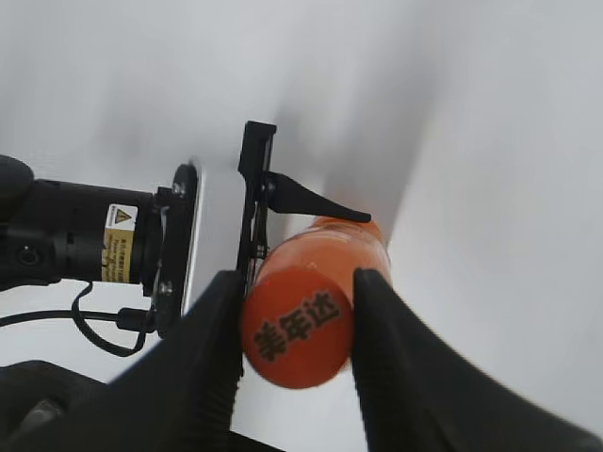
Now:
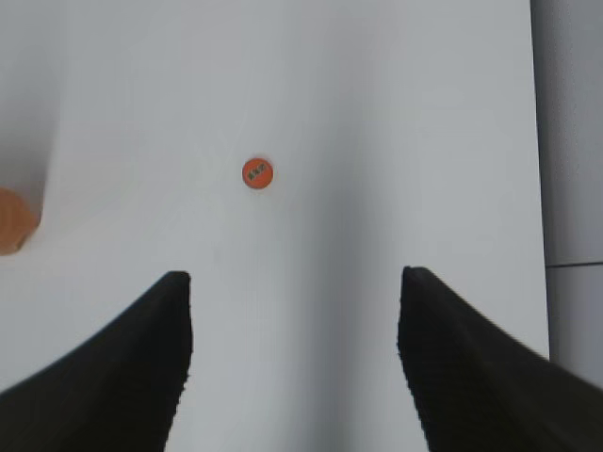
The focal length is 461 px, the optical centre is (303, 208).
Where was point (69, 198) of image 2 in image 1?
[410, 242]
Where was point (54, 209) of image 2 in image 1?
[391, 251]
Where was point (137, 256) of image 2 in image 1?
[473, 326]
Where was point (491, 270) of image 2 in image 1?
out of view
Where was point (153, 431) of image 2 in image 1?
on the gripper
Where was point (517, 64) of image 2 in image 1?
out of view
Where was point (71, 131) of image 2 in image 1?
[427, 163]
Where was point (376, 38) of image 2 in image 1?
out of view
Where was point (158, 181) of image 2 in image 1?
[519, 244]
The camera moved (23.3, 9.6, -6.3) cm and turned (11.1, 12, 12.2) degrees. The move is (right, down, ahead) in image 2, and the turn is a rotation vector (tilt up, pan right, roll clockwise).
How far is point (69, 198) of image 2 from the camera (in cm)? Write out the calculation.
In image 1: (410, 242)
Lens distortion: small
Corrected for the turn = (410, 242) rotated by (-11.1, -12, -12.2) degrees = (328, 318)
Shift in x = 328 - 69 = 259 px
Pixels from centre = 328 - 303 = 25 px
Depth = (focal length * move right - pixels from centre * move ahead) / shift = (461 * 23.3 - 25 * (-6.3)) / 259 = (10741.3 - (-157.5)) / 259 = 10898.8 / 259 = 42.1 cm
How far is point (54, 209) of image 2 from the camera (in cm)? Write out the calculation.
In image 1: (391, 251)
Lens distortion: small
Corrected for the turn = (391, 251) rotated by (-11.1, -12, -12.2) degrees = (312, 332)
Shift in x = 312 - 54 = 258 px
Pixels from centre = 312 - 303 = 9 px
Depth = (focal length * move right - pixels from centre * move ahead) / shift = (461 * 23.3 - 9 * (-6.3)) / 258 = (10741.3 - (-56.7)) / 258 = 10798 / 258 = 41.9 cm
